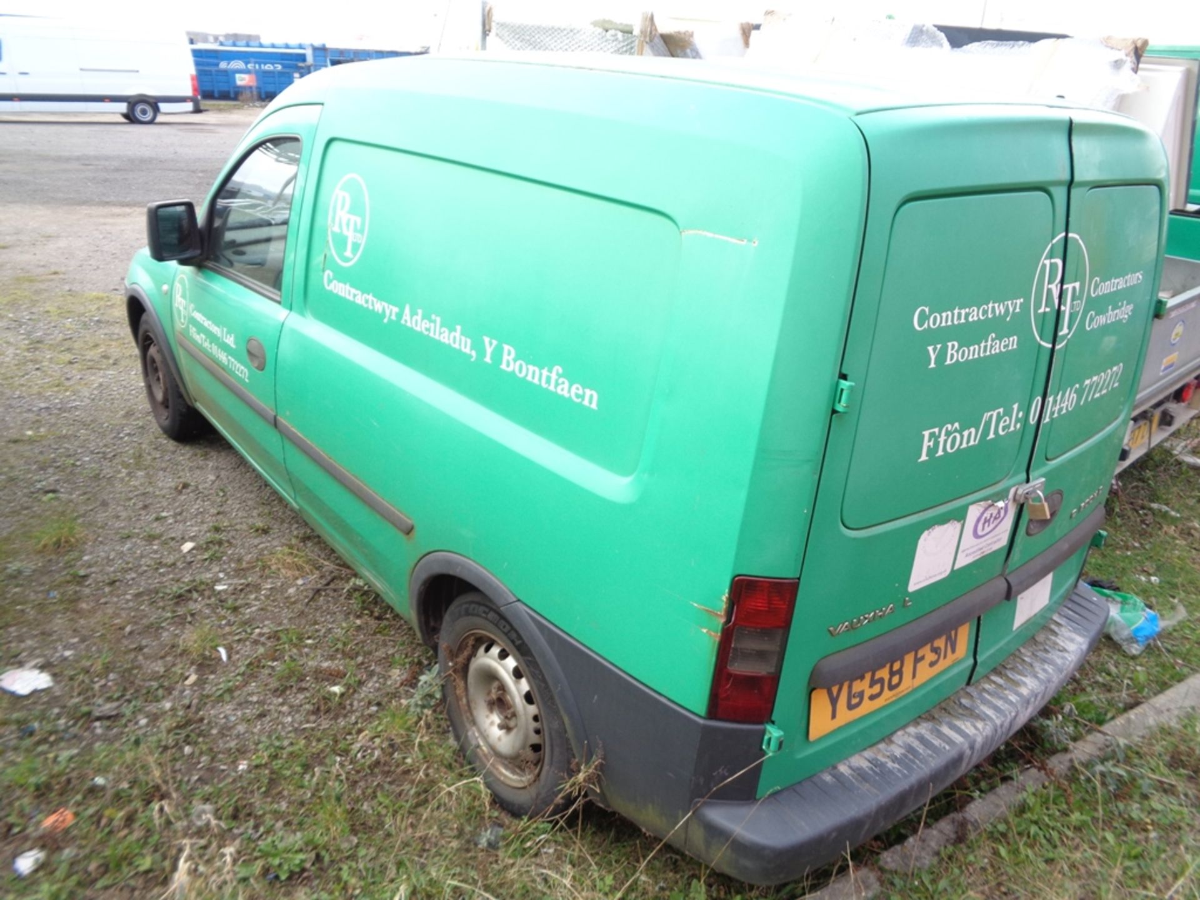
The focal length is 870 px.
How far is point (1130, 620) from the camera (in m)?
3.533
